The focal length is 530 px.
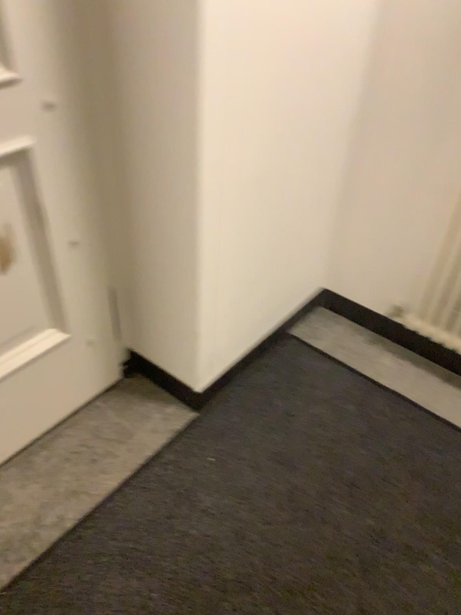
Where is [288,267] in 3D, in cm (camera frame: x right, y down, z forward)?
(20, -14, 184)

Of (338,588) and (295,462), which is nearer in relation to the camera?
(338,588)

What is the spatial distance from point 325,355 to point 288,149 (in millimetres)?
803

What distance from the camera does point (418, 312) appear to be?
187cm

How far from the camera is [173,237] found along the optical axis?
1380 millimetres

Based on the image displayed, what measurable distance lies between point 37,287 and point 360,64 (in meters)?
1.15

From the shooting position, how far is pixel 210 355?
1.67m

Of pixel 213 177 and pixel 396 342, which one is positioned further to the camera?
pixel 396 342

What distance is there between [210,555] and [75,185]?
39.6 inches

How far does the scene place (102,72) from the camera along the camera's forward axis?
124cm

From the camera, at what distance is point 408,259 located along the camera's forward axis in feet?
5.99

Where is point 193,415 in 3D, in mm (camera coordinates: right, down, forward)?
(-122, 352, 1723)

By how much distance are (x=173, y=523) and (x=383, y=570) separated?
562 mm

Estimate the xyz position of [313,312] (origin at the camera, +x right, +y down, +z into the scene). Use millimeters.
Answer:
(337, 21, 2144)

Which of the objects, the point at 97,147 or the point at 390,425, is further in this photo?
the point at 390,425

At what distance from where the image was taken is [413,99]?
1558 mm

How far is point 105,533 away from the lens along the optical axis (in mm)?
1403

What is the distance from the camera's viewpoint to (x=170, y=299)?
60.1 inches

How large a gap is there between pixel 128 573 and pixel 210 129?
3.60 ft

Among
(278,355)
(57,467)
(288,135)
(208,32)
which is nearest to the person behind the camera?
(208,32)

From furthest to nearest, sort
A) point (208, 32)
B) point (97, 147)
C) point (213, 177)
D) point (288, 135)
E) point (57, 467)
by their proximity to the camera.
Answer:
1. point (57, 467)
2. point (288, 135)
3. point (97, 147)
4. point (213, 177)
5. point (208, 32)

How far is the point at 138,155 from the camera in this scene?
131 cm

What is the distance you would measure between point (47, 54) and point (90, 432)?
1.08m
